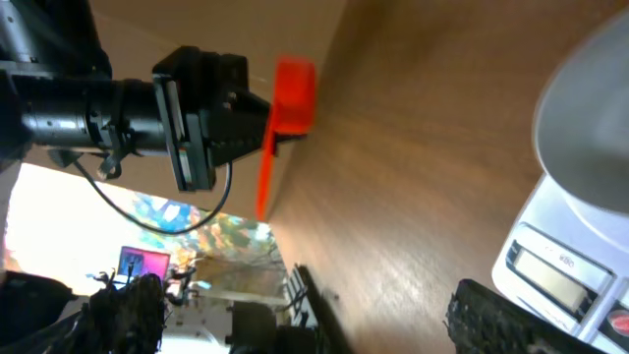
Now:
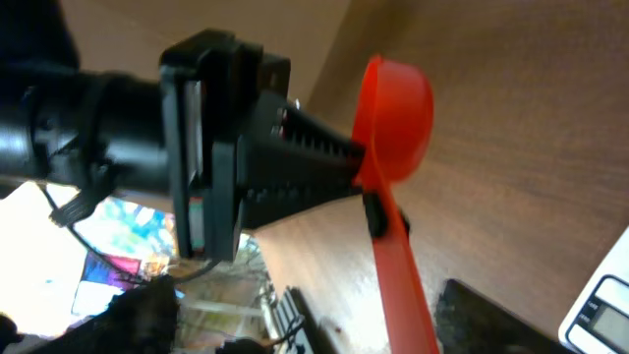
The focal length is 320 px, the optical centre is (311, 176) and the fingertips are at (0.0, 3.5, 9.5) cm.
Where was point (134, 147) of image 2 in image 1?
[144, 122]
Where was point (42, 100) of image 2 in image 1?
[91, 99]
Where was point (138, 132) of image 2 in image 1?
[146, 113]
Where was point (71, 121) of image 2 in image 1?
[107, 110]
